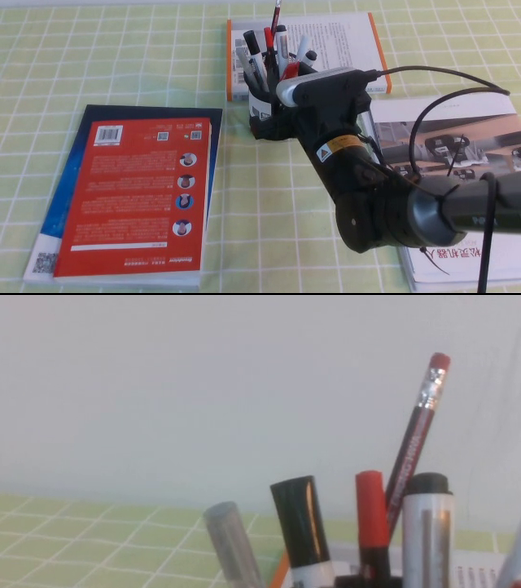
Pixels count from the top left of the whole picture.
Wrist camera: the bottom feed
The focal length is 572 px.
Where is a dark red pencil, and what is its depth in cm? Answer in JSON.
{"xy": [417, 424], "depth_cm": 20.4}
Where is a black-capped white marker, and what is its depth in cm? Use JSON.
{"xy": [302, 529], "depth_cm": 20.2}
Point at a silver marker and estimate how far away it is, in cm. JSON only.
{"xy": [427, 548], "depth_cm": 19.2}
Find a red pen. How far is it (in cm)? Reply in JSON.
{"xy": [372, 539], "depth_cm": 19.8}
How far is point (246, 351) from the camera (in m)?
0.470
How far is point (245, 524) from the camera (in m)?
0.514
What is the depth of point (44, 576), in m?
0.452
